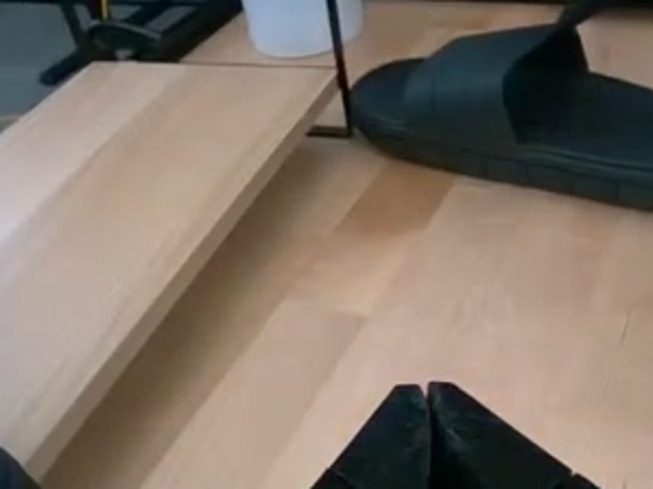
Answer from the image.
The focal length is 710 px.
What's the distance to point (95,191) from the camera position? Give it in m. 0.39 m
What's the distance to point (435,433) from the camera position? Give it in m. 0.09 m
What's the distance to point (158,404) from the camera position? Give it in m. 0.32 m
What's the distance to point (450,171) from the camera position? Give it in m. 0.42 m
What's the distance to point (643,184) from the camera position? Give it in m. 0.34 m
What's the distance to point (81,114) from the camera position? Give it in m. 0.47 m
